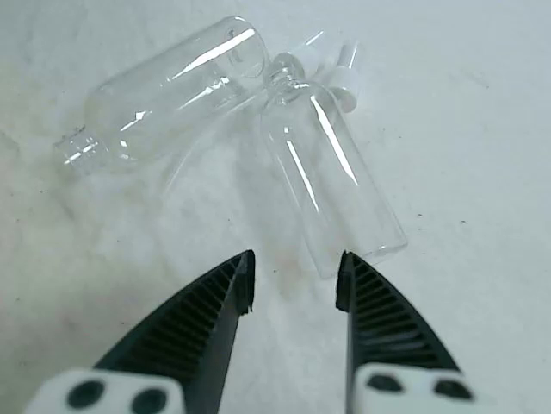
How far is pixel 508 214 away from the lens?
0.23 m

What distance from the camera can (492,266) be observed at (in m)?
0.21

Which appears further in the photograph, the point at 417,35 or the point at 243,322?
the point at 417,35

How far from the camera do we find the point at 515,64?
0.976 feet

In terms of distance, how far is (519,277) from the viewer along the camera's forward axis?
214 millimetres

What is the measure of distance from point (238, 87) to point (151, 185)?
8.2 centimetres

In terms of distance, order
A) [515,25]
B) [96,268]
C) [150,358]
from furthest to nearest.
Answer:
[515,25] > [96,268] > [150,358]

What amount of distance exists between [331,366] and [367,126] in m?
0.14

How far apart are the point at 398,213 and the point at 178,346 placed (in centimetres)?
15.9

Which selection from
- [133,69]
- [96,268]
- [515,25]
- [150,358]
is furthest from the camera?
[515,25]

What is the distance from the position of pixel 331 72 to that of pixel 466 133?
0.329 ft

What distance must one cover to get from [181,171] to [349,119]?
10.7 cm

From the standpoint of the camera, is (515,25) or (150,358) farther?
(515,25)

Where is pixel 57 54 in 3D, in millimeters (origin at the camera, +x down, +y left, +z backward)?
(-87, 130, -222)

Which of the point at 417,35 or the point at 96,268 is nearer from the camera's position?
the point at 96,268

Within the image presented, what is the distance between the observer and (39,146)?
7.65 inches

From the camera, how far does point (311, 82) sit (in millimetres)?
232

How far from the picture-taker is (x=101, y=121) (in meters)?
0.21

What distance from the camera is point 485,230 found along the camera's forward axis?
223 millimetres

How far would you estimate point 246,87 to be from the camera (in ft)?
0.77

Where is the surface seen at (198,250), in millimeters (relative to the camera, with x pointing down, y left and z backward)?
(21, 41, -185)

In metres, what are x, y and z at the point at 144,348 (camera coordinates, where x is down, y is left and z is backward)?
(0.031, 0.031, -0.086)

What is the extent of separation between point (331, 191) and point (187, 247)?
0.271ft
